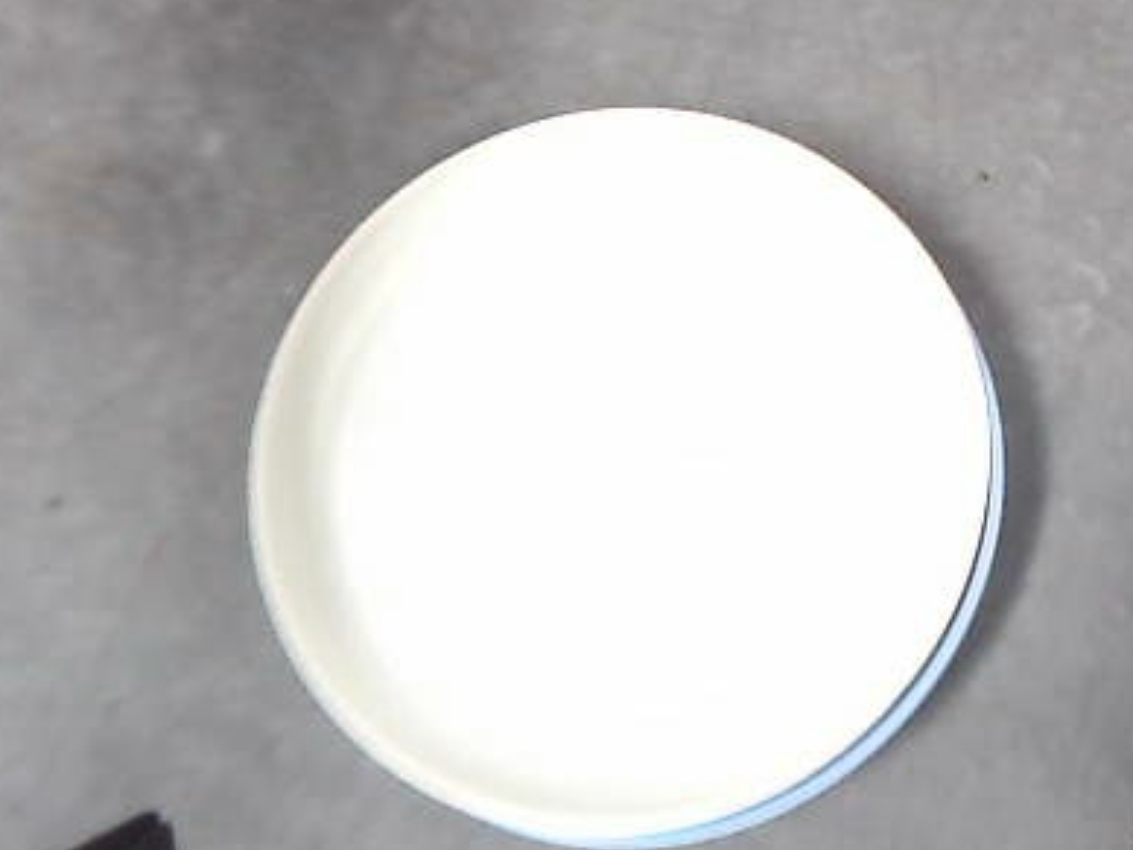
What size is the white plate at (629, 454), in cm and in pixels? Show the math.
Real span ≈ 22.4 cm
Edges: (278, 347), (974, 604)
Apparent span = √((974 - 278)² + (604 - 347)²) = 742 px
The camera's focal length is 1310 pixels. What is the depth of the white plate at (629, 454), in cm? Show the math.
Depth = focal length × real span / apparent span = 1310 × 22.4 / 742 = 39.5 cm
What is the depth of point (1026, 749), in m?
0.35
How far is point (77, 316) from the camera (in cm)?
45.1
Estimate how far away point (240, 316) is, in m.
0.44
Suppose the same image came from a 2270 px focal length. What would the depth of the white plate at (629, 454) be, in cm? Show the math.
Depth = focal length × real span / apparent span = 2270 × 22.4 / 742 = 68.5 cm
